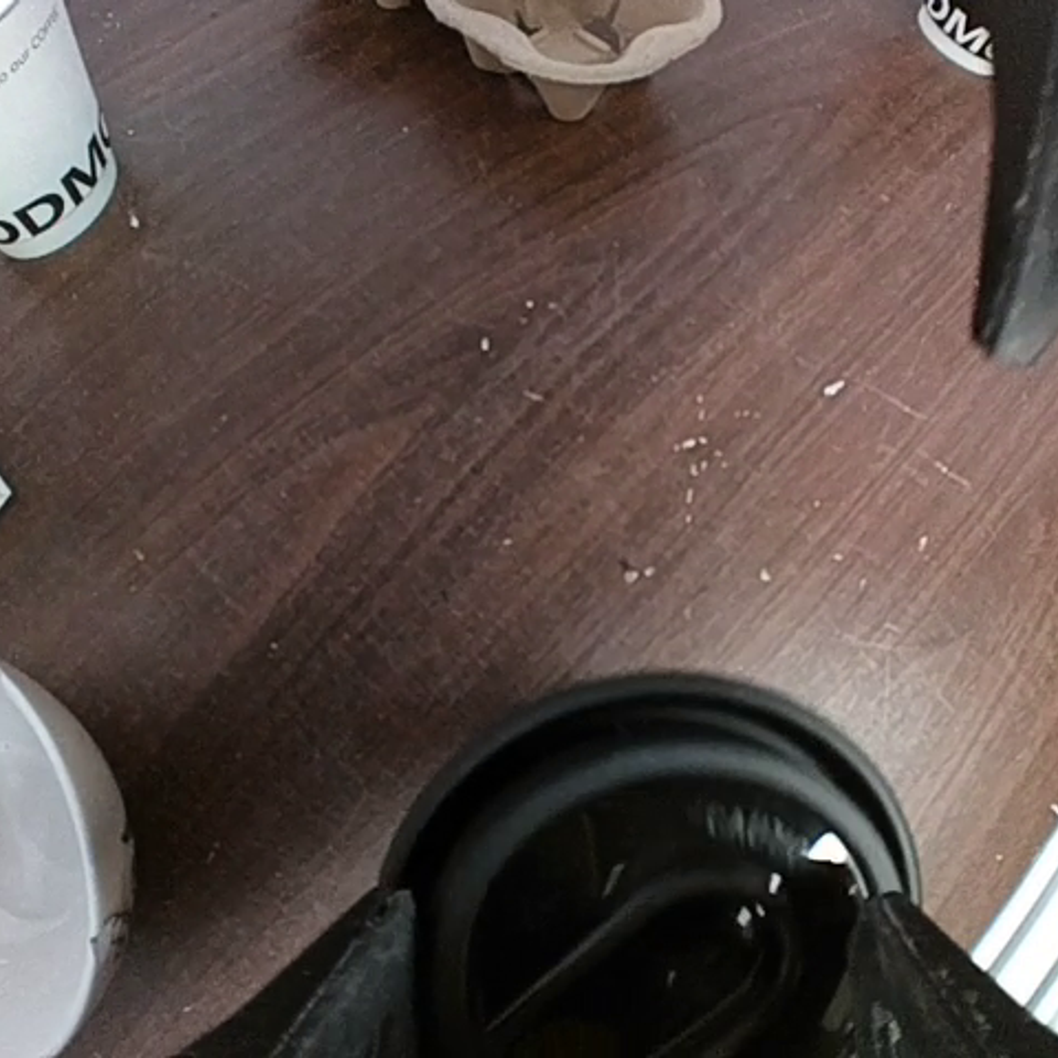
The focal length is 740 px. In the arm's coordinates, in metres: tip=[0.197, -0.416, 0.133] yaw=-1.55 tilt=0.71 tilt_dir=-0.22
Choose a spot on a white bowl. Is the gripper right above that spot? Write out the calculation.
White bowl: pixel (16, 814)
Where the gripper would land: (638, 935)
Offset right in the image ≈ -0.170 m
Offset up in the image ≈ -0.009 m (measured in the arm's xy plane; from this camera angle, the point appears above the landing spot)
Image right, in the arm's axes = (cos(yaw), sin(yaw)) = (cos(-1.55), sin(-1.55)) = (0.021, -1.000)
Image up, in the arm's axes = (-sin(yaw), cos(yaw)) = (1.000, 0.021)
Move = offset right * image right + offset up * image up = -0.170 * (0.021, -1.000) + (-0.009) * (1.000, 0.021) = (-0.013, 0.170) m
Goal = tip + move = (0.197, -0.416) + (-0.013, 0.170) = (0.184, -0.246) m
Length of the move = sqrt((-0.013)^2 + 0.170^2) = 0.170 m
Lined up (within 0.02 m)? 0.170 >= 0.02, so no
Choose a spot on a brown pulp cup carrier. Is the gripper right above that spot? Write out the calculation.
Brown pulp cup carrier: pixel (578, 49)
Where the gripper would land: (638, 935)
Offset right in the image ≈ -0.005 m
Offset up in the image ≈ 0.307 m
Image right, in the arm's axes = (cos(yaw), sin(yaw)) = (cos(-1.55), sin(-1.55)) = (0.021, -1.000)
Image up, in the arm's axes = (-sin(yaw), cos(yaw)) = (1.000, 0.021)
Move = offset right * image right + offset up * image up = -0.005 * (0.021, -1.000) + 0.307 * (1.000, 0.021) = (0.307, 0.011) m
Goal = tip + move = (0.197, -0.416) + (0.307, 0.011) = (0.504, -0.405) m
Length of the move = sqrt(0.307^2 + 0.011^2) = 0.307 m
Lined up (within 0.02 m)? 0.307 >= 0.02, so no
